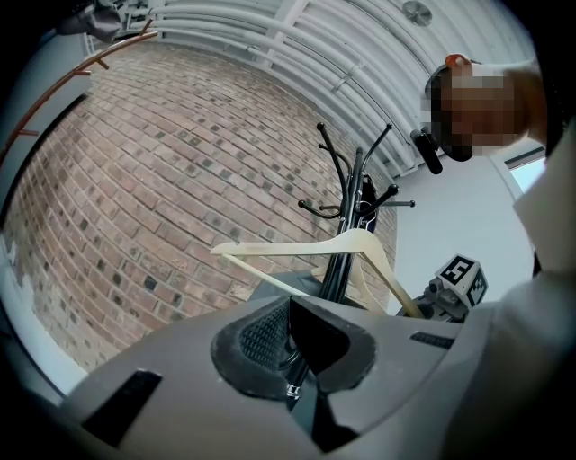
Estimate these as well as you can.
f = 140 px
how far the spot at pixel 297,252 from the rack at 355,189 288 mm
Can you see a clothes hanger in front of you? Yes, a pale one.
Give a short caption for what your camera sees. Gripper near a hanger and black coat stand
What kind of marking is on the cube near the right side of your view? It has bold black-and-white square marker patterns on its faces.
How much distance separates the camera from the spot at pixel 228,287? 418 mm
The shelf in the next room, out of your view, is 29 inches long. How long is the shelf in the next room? 29 inches
